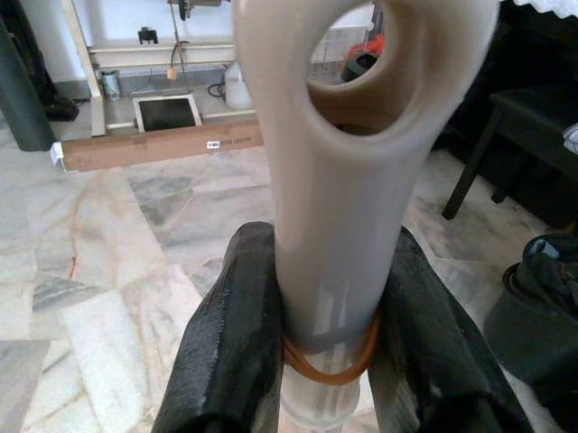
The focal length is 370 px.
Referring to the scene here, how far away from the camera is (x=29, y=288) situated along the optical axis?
3.032 ft

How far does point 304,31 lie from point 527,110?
3.527ft

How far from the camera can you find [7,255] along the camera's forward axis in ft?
3.246

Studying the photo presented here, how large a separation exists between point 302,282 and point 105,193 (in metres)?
1.290

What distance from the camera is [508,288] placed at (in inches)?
32.96

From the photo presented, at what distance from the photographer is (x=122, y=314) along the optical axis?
0.896m

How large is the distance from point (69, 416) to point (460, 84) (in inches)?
36.49

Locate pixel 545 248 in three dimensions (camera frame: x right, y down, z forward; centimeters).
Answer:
(57.5, 7.8, 83.1)

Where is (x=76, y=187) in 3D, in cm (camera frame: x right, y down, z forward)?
(-71.2, -8.9, 120.8)

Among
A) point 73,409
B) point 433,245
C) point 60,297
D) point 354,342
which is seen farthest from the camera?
point 433,245

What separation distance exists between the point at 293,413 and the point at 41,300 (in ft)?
3.381

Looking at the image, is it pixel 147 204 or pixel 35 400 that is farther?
pixel 147 204

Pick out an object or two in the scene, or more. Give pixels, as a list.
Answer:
- broom handle (352,180)

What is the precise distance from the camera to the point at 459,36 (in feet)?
0.201

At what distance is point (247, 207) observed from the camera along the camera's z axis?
1.207 meters

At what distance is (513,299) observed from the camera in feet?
2.686

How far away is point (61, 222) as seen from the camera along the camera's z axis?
109.1 centimetres

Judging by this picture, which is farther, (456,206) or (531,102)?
(456,206)
